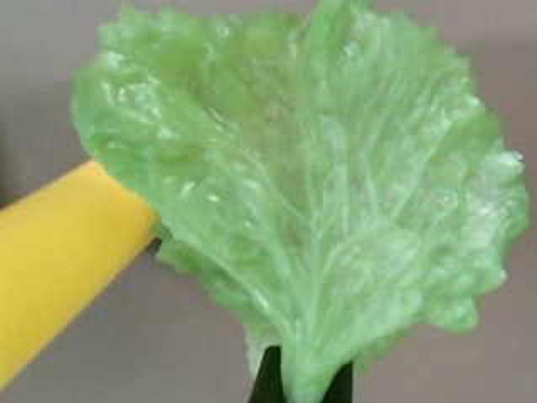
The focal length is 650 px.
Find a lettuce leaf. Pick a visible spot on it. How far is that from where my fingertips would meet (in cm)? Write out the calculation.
Where the fingertips would meet: at (311, 388), depth ~ 16.4 cm
Lettuce leaf: at (322, 164), depth ~ 15.0 cm
Forward = object depth - fingertip depth = 15.0 - 16.4 = -1.4 cm
Right of the fingertips ~ 0.3 cm
Down from the fingertips ~ -5.7 cm
Distance = sqrt(forward**2 + right**2 + down**2) = sqrt((-1.4)**2 + 0.3**2 + (-5.7)**2) = 5.9 cm
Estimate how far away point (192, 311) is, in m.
0.330
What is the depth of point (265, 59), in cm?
15.1
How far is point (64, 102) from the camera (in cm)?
30.6
